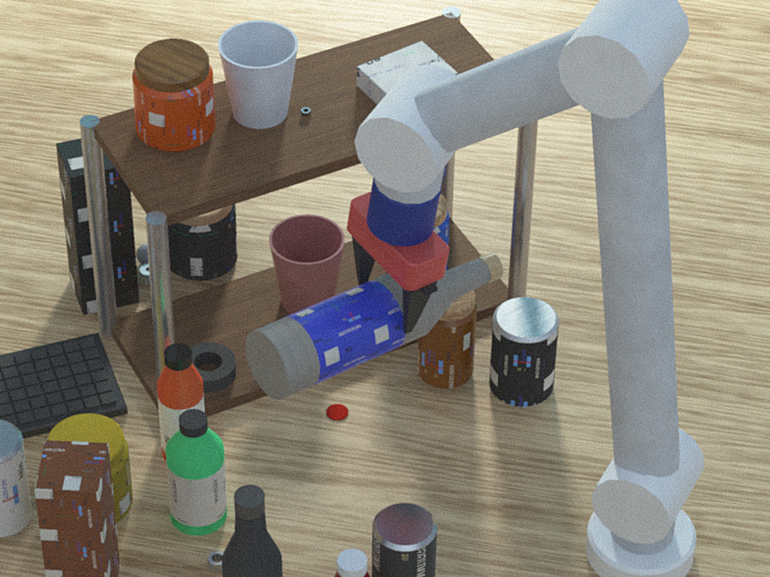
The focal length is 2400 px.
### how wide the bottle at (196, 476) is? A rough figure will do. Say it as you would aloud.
six centimetres

